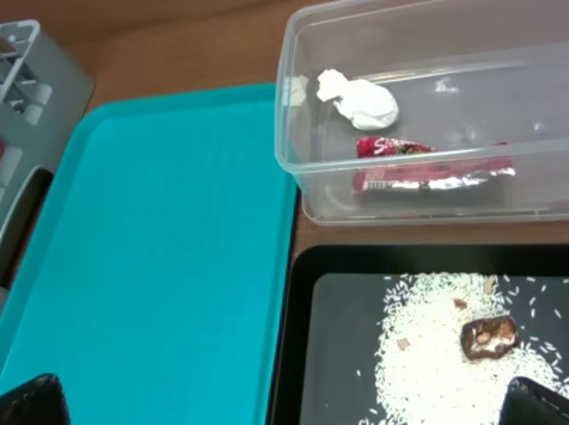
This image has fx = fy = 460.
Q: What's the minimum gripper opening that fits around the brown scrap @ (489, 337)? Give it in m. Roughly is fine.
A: 0.03 m
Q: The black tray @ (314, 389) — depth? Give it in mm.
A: 366 mm
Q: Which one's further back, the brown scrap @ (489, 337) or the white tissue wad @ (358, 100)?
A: the white tissue wad
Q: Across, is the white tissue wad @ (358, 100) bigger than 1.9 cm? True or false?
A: true
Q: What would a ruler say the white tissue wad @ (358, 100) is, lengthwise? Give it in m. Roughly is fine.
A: 0.09 m
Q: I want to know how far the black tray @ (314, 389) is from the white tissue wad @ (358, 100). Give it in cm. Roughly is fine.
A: 27 cm
